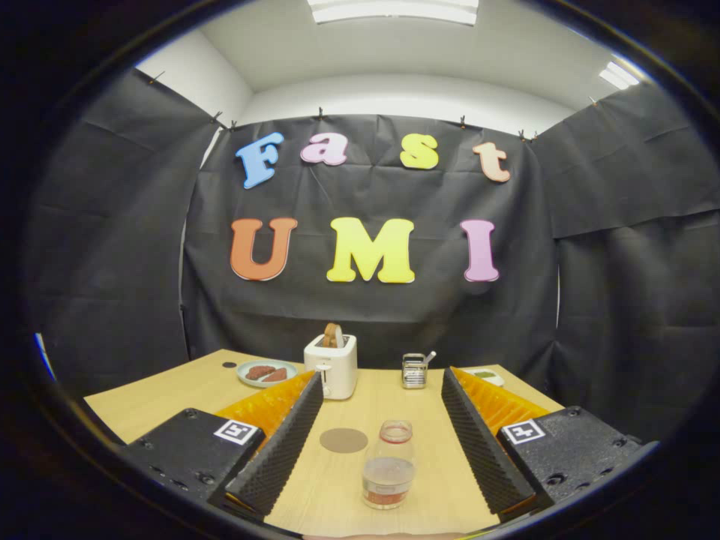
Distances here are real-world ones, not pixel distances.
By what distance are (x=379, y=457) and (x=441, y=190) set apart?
1057mm

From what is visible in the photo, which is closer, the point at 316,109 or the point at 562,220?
the point at 562,220

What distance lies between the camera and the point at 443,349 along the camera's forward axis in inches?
33.63

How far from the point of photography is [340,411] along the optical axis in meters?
0.47

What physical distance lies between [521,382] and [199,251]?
4.515 ft

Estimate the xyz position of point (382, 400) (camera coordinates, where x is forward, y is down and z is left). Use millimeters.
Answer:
(533, 373, -50)

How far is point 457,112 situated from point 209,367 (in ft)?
6.06

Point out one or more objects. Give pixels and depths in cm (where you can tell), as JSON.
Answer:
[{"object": "wooden table", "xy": [376, 409], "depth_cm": 48.4}, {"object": "plate", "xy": [266, 373], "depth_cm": 64.8}, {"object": "round brown coaster", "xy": [343, 440], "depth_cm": 35.1}, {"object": "small clear bottle", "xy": [389, 465]}, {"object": "small ribbed cup", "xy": [413, 370], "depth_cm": 62.6}, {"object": "pale dish", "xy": [486, 376]}]

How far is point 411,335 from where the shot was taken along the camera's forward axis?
86.7cm

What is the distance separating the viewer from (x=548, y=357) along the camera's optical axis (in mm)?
818

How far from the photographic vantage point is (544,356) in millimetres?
820

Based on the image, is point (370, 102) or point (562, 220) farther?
point (370, 102)

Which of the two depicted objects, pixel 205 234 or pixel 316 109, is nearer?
pixel 205 234

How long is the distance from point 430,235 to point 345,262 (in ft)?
1.16

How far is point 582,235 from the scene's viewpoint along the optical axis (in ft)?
2.37

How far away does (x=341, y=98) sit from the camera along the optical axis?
1.16 meters

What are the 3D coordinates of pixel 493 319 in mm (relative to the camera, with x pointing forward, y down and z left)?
(858, 223, -531)

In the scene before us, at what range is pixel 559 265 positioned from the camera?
85.7cm
